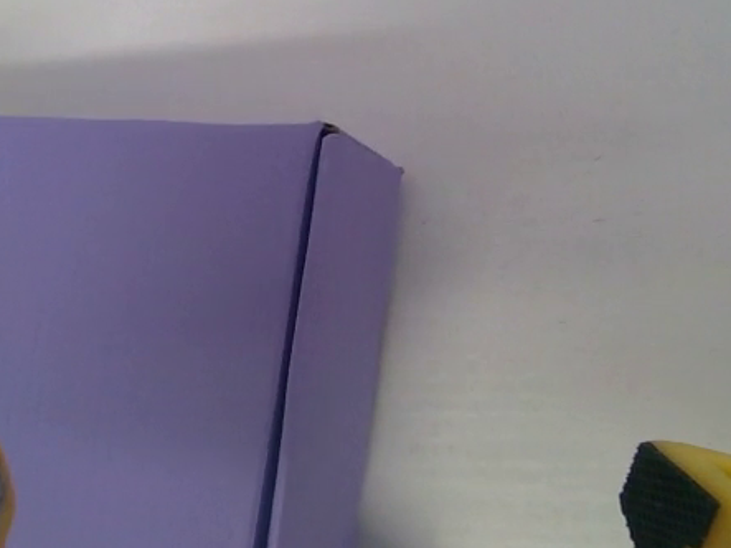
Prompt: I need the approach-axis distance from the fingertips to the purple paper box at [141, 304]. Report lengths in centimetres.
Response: 5.0cm

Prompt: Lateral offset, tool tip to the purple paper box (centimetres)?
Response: left: 3.8cm

